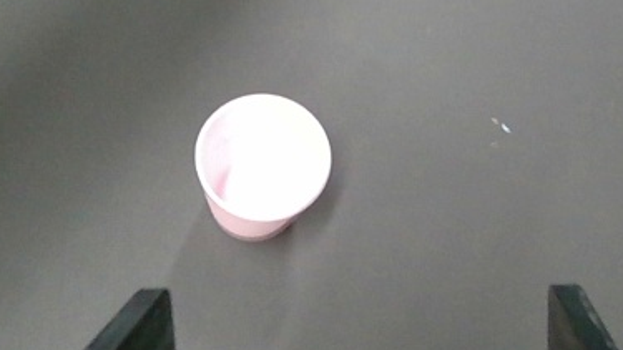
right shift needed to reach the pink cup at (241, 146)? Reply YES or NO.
NO
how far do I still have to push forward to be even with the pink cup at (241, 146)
That'd be 252 millimeters.
